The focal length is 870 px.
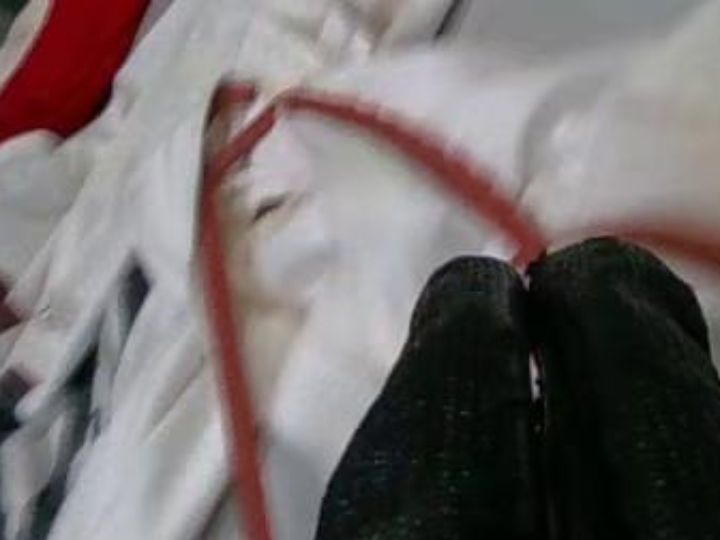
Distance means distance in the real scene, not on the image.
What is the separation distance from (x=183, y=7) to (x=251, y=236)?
0.40 meters

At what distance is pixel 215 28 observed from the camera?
52.8 cm

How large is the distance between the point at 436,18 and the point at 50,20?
66.0 cm

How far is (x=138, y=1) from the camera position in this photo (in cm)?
72.0

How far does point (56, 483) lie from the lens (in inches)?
14.49

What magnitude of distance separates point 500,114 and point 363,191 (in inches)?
1.72

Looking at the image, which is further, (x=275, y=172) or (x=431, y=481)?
(x=275, y=172)

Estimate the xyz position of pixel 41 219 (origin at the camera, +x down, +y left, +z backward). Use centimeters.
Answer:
(-3.1, 18.8, -54.4)

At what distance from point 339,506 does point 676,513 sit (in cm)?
2.4

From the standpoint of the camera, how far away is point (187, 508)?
0.27 m

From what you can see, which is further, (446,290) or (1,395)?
(1,395)

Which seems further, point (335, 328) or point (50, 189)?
point (50, 189)

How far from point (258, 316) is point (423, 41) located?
11.8 centimetres

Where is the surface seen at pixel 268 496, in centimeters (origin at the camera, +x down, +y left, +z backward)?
(6.2, 2.4, -25.2)

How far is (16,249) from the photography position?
0.54 metres

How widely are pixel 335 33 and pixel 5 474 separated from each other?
0.782ft

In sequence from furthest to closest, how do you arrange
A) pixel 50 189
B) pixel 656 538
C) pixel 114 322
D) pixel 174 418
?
pixel 50 189
pixel 114 322
pixel 174 418
pixel 656 538

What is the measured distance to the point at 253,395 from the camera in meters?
0.24

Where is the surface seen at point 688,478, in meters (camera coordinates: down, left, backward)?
(0.014, -0.023, -0.059)

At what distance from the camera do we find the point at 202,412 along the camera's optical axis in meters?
0.28

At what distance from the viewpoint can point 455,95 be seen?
0.20 meters

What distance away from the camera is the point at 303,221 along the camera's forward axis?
0.23 meters

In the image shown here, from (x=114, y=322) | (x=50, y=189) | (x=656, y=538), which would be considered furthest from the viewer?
(x=50, y=189)
